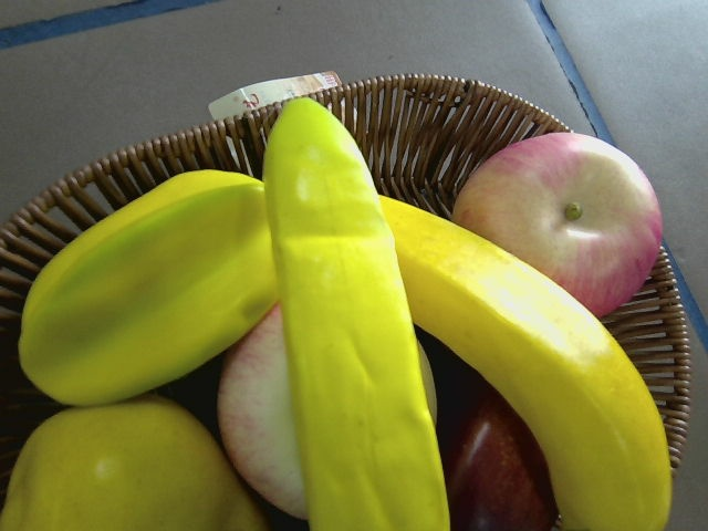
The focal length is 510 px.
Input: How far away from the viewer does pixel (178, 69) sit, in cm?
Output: 25.1 cm.
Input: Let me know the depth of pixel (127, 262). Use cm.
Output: 15.7 cm.
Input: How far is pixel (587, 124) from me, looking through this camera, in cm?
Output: 30.7 cm.
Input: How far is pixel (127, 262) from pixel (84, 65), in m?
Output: 0.137 m.
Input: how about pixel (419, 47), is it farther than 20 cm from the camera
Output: Yes.
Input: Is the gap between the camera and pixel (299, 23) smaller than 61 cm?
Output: Yes.
